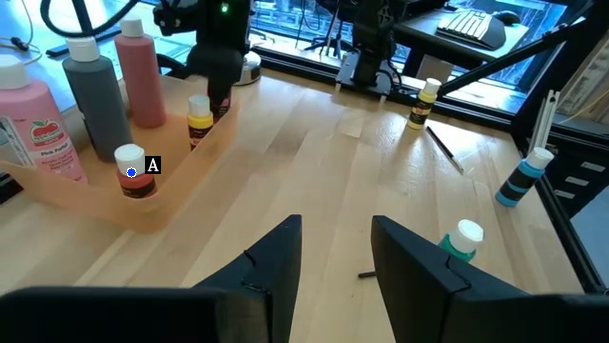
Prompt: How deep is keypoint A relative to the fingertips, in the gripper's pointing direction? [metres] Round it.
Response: 0.20 metres from the fingertips.

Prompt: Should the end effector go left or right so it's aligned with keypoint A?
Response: Left, no doubt.

